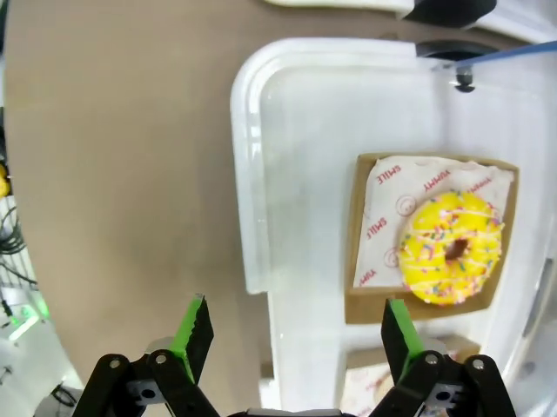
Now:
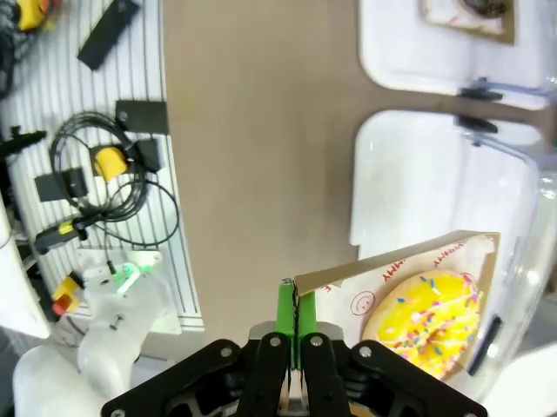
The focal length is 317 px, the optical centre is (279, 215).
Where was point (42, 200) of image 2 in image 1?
out of view
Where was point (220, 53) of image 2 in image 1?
[56, 11]
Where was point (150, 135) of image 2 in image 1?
hidden
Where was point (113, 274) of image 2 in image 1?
[9, 316]
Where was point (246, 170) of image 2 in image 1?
[84, 172]
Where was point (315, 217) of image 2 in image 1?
[191, 245]
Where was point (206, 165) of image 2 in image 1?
[39, 169]
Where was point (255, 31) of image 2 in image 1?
out of view
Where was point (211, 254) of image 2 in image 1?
[65, 299]
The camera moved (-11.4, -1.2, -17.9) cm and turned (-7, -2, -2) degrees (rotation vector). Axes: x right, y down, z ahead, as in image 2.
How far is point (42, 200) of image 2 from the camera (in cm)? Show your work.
Same point in image 1: out of view, so can't triangulate
Depth by eye ≈ 57.9 cm
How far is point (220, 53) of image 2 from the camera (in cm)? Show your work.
Same point in image 1: (56, 11)
Lens distortion: too large to triangulate
Depth by eye ≈ 34.8 cm
